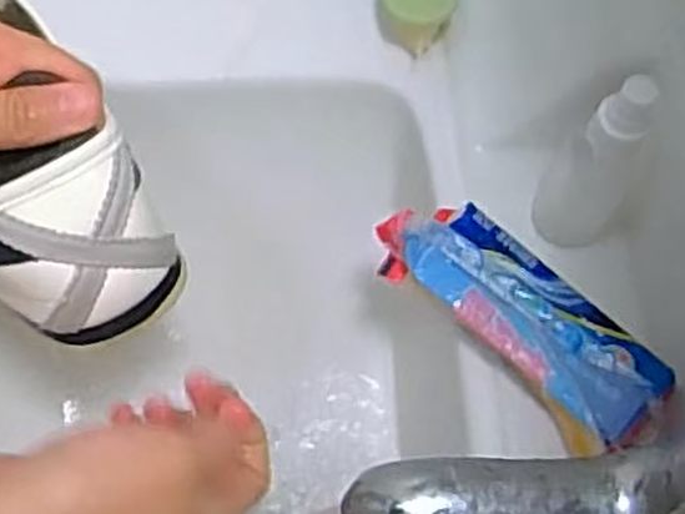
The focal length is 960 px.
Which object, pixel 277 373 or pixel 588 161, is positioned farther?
pixel 277 373

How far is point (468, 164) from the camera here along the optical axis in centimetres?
48.8

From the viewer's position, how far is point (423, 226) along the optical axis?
43.1cm

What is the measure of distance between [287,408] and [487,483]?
0.850 feet

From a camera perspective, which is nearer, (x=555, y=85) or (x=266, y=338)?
(x=555, y=85)

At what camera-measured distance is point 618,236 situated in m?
0.46

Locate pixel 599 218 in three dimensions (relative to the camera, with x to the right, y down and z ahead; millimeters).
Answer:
(125, -18, 466)

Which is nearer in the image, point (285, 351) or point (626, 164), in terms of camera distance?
point (626, 164)

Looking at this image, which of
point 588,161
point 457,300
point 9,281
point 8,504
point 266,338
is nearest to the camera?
point 8,504

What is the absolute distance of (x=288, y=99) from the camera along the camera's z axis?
0.51m

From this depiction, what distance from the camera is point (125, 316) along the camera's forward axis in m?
0.35

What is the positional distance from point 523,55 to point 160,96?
18.9 cm

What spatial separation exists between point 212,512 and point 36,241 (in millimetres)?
108

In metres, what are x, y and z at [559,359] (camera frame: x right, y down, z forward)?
(0.093, 0.044, 0.411)

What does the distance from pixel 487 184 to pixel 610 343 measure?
0.11 m

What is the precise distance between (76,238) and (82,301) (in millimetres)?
26

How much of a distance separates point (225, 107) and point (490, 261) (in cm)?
17.3

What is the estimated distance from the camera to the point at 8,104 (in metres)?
0.31

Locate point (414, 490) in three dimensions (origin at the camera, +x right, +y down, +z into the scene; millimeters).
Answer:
(23, 75, 309)

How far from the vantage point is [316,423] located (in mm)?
555

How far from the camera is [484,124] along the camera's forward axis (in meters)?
0.49

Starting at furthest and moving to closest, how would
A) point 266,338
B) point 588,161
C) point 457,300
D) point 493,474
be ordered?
1. point 266,338
2. point 588,161
3. point 457,300
4. point 493,474

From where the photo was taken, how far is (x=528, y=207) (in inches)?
18.99
